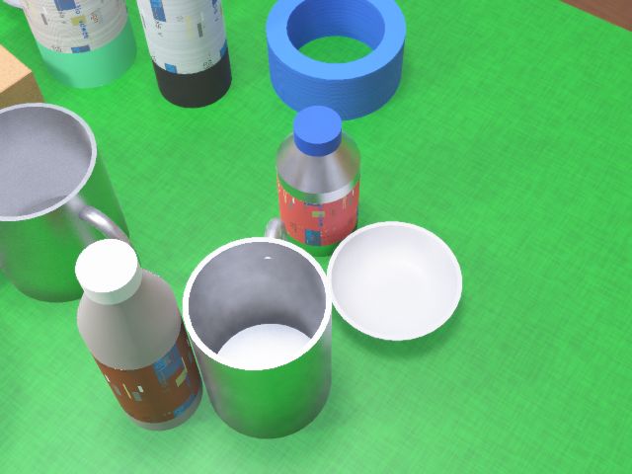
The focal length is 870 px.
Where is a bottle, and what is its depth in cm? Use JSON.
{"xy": [137, 337], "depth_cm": 44.7}
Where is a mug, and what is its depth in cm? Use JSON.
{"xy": [40, 181], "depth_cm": 62.0}
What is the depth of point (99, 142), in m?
0.672
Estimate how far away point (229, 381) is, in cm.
47.4
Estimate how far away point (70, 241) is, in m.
0.545
